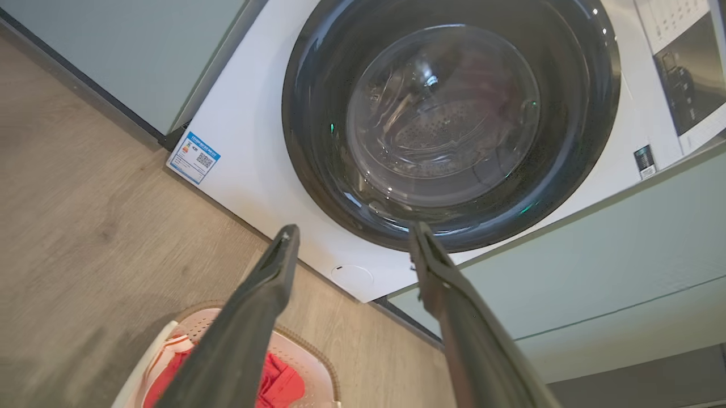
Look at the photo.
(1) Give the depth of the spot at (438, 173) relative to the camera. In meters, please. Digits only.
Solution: 0.516
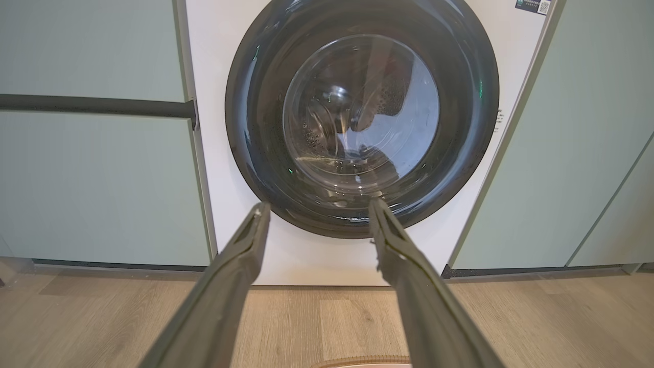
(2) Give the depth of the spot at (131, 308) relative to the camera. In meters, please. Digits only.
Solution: 0.613
